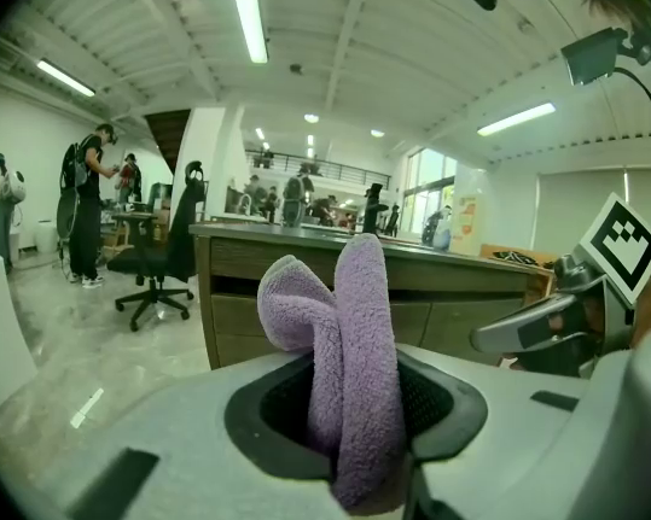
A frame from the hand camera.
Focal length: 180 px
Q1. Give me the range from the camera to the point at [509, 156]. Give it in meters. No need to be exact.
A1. 2.40m

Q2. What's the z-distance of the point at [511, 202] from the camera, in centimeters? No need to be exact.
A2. 261cm

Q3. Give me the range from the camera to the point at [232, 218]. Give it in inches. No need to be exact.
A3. 104in

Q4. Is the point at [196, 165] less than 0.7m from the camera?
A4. No

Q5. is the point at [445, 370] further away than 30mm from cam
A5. Yes

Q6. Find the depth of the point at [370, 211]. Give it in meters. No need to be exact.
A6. 0.67m

